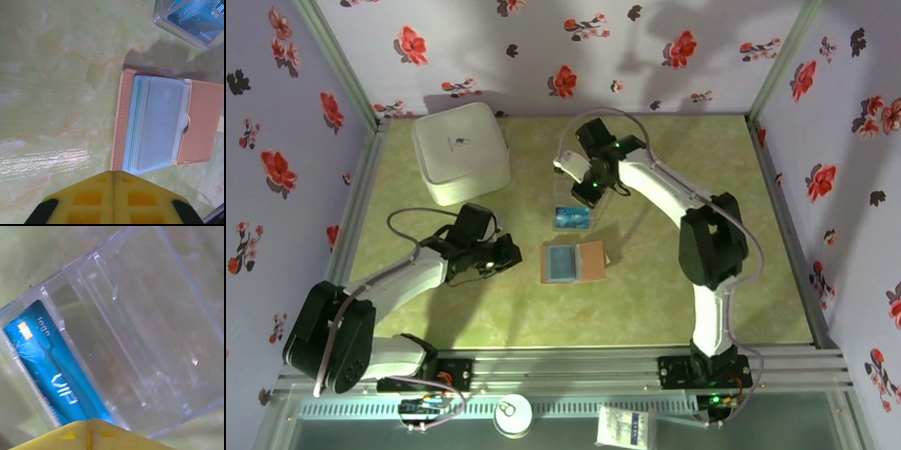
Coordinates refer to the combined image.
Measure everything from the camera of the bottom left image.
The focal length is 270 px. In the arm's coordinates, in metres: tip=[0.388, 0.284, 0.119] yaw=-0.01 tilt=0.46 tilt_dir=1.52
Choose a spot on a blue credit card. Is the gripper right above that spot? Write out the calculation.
Blue credit card: at (50, 361)
Going straight down, the gripper lands at: (85, 393)
Gap right in the picture ≈ -0.020 m
Gap up in the picture ≈ 0.019 m
Picture right, in the arm's axes = (cos(yaw), sin(yaw)) = (cos(-0.01), sin(-0.01)) = (1.000, -0.010)
Picture up, in the arm's axes = (-sin(yaw), cos(yaw)) = (0.010, 1.000)
Move = gap right × picture right + gap up × picture up = -0.020 × (1.000, -0.010) + 0.019 × (0.010, 1.000) = (-0.020, 0.019) m
New position = tip + move = (0.388, 0.284) + (-0.020, 0.019) = (0.368, 0.303) m
Distance to move = √((-0.020)² + 0.019²) = 0.028 m
Lined up (within 0.02 m)? 0.028 ≥ 0.02, so no
